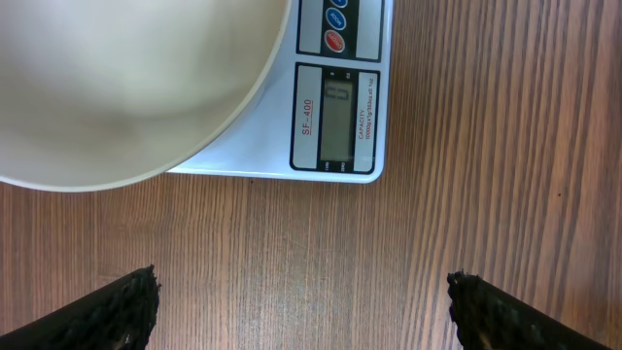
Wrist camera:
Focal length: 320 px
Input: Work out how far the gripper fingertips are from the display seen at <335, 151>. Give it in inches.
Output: Around 4.7 in
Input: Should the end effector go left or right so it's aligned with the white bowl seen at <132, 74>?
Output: Left
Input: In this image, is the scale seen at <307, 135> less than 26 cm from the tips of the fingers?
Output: Yes
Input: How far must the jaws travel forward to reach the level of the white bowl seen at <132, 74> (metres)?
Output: Around 0.114 m
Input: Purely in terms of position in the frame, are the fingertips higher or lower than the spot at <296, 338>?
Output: Higher
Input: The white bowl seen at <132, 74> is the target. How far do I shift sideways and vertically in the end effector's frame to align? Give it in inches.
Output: Left 4.0 in; up 1.8 in
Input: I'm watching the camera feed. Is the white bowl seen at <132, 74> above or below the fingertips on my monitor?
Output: Above
